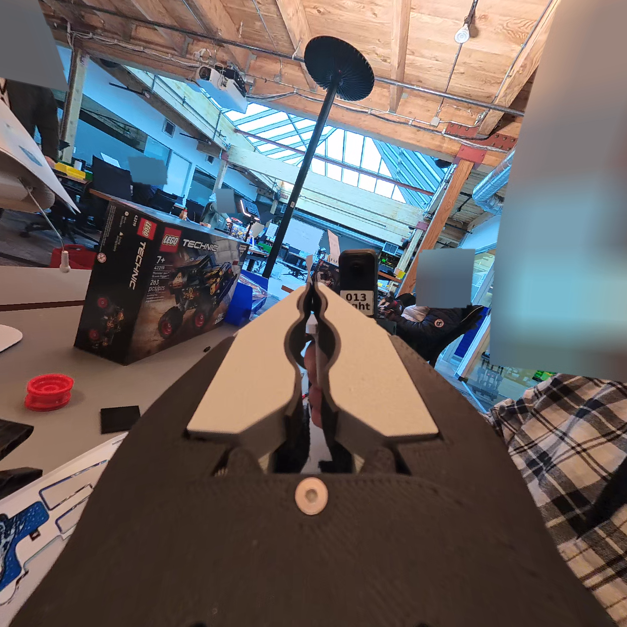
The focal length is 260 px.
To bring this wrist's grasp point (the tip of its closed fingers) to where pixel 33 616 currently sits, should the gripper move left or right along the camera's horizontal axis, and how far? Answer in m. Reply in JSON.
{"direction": "left", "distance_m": 0.042}

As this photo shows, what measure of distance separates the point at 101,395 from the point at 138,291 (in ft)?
0.391

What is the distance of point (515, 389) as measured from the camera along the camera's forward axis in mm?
3632

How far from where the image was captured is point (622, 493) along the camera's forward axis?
0.178 meters

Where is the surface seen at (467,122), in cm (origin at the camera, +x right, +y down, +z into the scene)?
(211.0, -262.5, 361.2)

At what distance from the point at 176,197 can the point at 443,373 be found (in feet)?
15.211

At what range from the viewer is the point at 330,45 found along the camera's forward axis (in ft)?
4.252

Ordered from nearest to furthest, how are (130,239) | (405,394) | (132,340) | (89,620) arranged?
(89,620)
(405,394)
(130,239)
(132,340)

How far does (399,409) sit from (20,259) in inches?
125.46

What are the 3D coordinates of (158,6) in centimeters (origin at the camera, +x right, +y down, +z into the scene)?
(-205.3, -407.3, 348.5)

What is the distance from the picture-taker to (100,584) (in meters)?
0.040

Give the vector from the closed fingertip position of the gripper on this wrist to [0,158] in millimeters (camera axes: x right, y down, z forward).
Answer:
(-276, -121, 81)

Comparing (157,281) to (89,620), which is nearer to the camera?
(89,620)

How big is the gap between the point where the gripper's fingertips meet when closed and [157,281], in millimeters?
265

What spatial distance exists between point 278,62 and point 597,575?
5692 millimetres

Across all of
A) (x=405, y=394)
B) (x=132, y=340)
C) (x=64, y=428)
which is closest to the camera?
(x=405, y=394)

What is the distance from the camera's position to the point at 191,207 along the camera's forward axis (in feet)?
12.231

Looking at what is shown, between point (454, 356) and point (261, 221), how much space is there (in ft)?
12.860

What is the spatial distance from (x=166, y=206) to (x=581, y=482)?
4.092 m

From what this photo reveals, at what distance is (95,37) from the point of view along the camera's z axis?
4.062m

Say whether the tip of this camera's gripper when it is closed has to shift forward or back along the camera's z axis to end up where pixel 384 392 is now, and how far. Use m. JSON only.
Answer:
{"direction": "back", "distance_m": 0.077}

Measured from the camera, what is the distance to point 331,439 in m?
0.329

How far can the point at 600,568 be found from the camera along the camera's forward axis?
0.522 feet

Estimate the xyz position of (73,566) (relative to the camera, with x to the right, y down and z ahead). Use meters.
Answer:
(-0.040, 0.042, 0.044)

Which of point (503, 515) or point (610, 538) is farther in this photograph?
point (610, 538)

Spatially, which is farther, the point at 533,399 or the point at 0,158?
the point at 533,399

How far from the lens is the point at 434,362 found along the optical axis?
6.027ft
